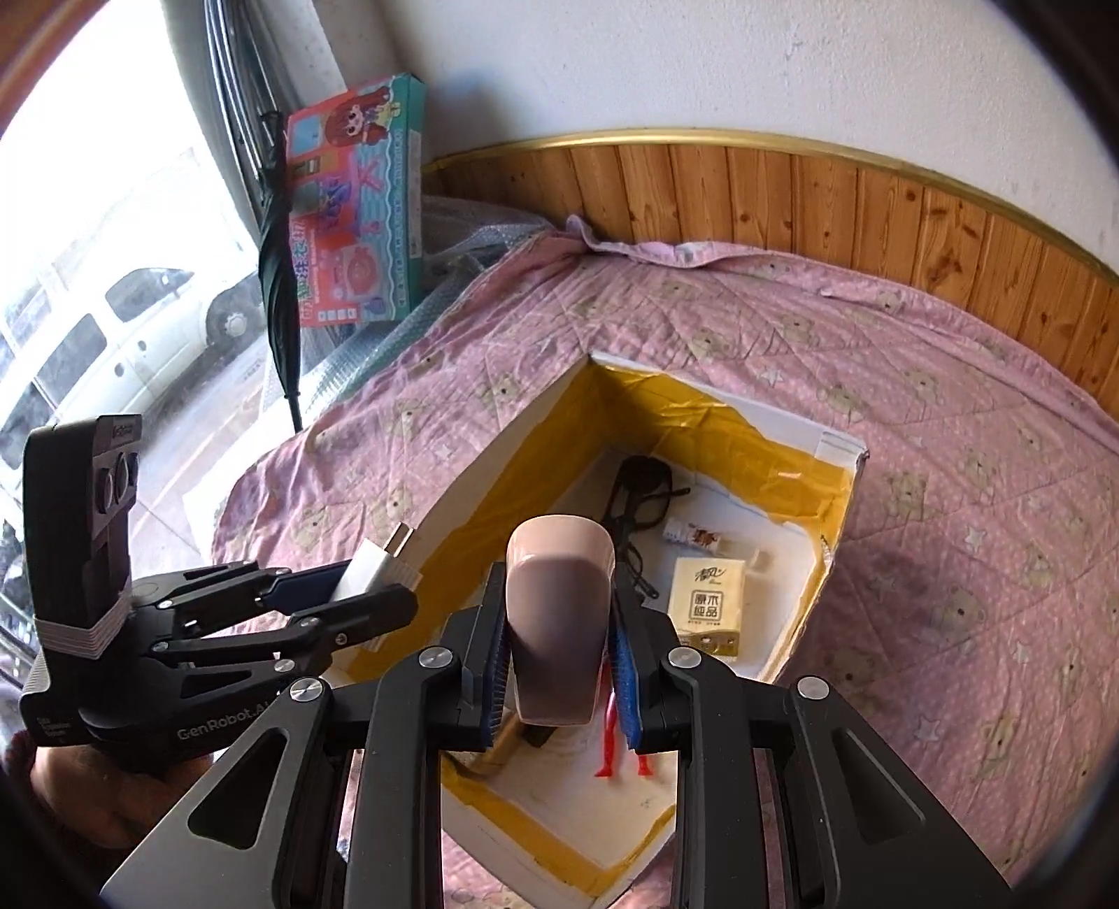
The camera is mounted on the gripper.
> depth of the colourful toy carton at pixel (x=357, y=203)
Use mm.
618 mm
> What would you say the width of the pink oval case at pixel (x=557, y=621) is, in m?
0.024 m
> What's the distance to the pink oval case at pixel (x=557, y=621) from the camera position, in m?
0.095 m
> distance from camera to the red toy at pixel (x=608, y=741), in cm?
24.8 cm
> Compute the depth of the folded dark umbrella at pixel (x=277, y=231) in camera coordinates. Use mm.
576 mm
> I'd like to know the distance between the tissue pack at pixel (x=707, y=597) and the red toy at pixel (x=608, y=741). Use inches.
4.8 in
